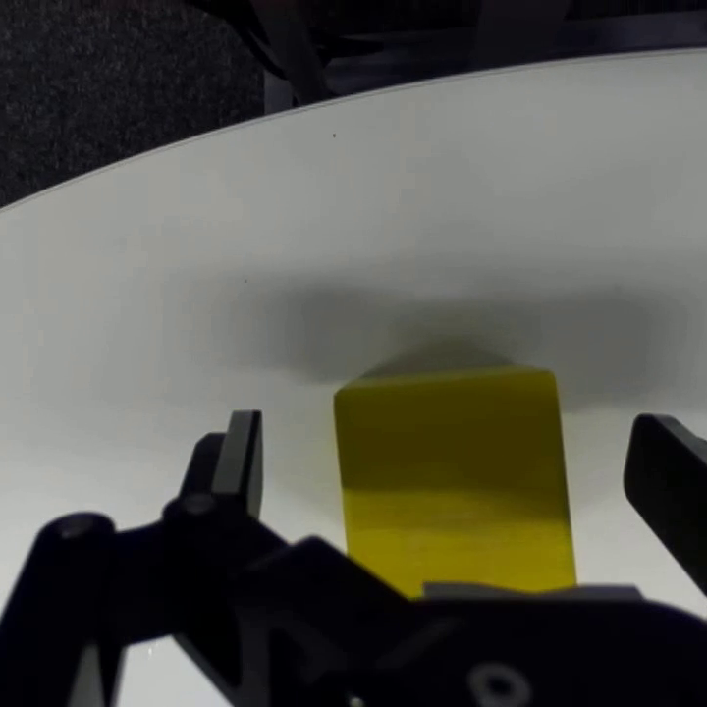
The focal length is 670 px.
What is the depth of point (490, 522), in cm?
15.1
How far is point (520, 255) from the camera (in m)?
0.197
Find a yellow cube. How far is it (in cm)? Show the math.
Position in the image: (459, 471)
Opposite edges: (342, 491), (565, 471)
Size in the image = sqrt((565 - 342)^2 + (491 - 471)^2) = 224 px
True size ≈ 5.0 cm
Distance = focal length * true size / size in the image = 670 * 5.0 / 224 = 15.0 cm
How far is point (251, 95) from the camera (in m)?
0.940
